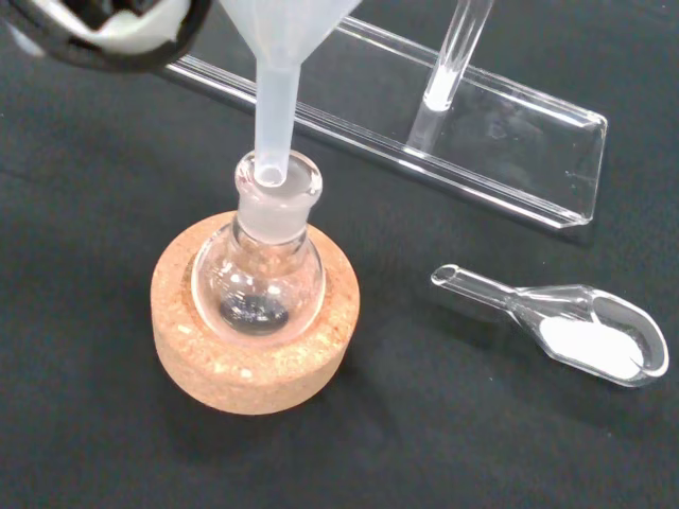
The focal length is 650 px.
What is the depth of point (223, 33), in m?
0.374
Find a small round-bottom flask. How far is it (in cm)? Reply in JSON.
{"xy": [258, 278], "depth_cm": 22.4}
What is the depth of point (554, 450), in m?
0.261
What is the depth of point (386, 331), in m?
0.279
